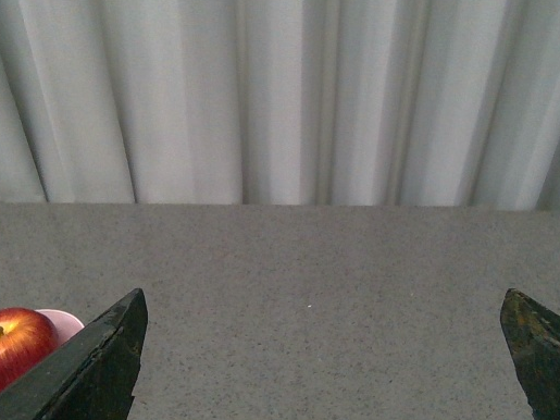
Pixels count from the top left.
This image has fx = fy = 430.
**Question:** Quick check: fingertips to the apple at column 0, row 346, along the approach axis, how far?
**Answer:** Approximately 16.7 centimeters

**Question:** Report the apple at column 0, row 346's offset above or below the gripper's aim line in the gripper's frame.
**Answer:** Down: 20.7 centimeters

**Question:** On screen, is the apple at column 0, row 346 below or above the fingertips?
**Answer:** Below

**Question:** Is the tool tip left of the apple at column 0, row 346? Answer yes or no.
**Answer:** No

